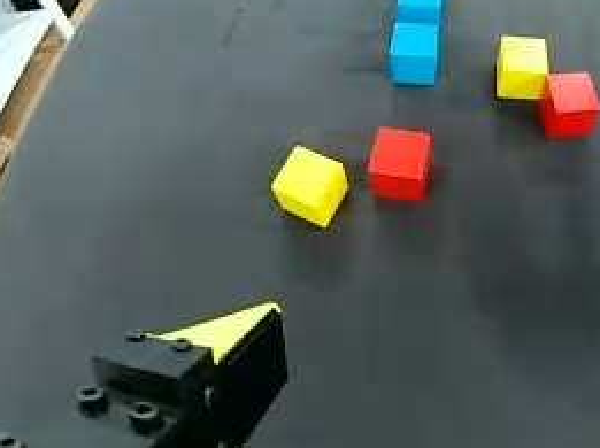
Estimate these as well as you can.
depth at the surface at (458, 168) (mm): 282
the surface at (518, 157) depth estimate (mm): 275
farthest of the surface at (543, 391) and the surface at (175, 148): surface at (175, 148)
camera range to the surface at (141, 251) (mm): 310
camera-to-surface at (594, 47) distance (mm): 292
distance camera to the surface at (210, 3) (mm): 394
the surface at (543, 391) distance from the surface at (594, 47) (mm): 252
